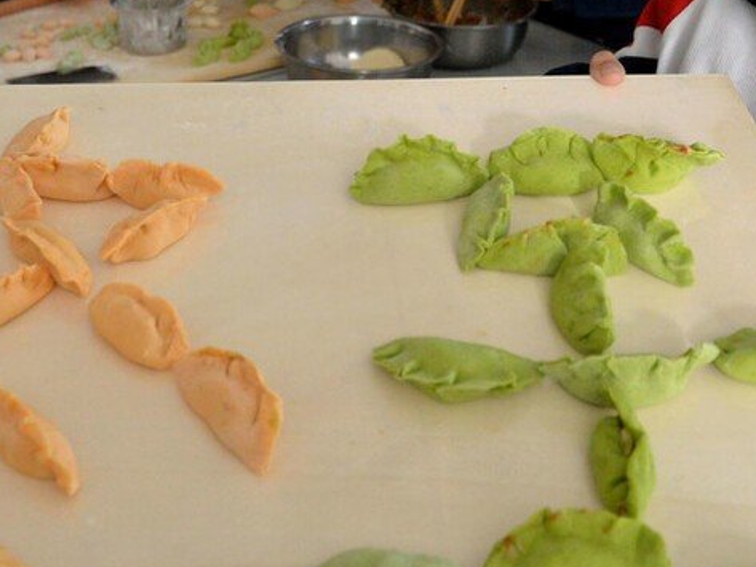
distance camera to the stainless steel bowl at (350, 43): 187 cm
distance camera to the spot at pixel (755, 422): 67 cm
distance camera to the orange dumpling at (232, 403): 68 cm
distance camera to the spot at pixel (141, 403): 70 cm
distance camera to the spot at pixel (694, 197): 84 cm
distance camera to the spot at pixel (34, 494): 65 cm
